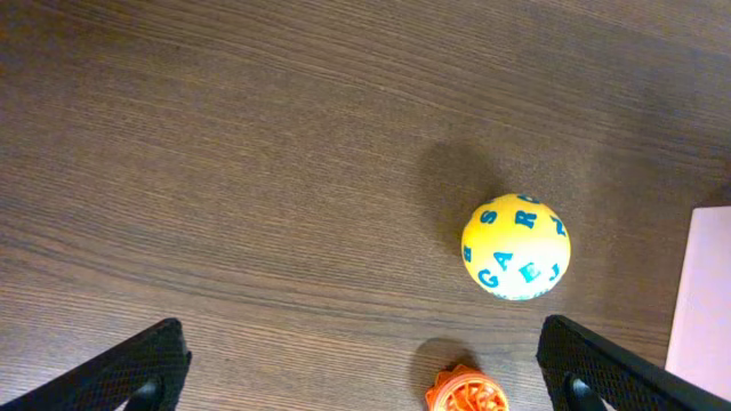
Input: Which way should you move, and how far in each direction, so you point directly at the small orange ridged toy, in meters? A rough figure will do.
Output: Right: 0.06 m, down: 0.14 m
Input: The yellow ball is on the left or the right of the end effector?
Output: Right
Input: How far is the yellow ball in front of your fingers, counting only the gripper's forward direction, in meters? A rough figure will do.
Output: 0.11 m
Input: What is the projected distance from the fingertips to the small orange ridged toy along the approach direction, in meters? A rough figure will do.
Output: 0.09 m
